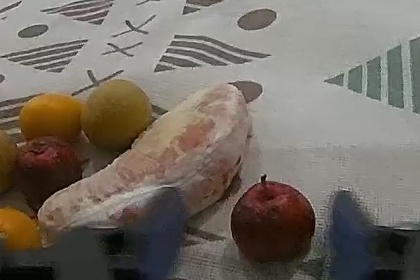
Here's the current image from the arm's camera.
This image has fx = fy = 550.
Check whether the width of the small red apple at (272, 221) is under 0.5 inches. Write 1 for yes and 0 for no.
0

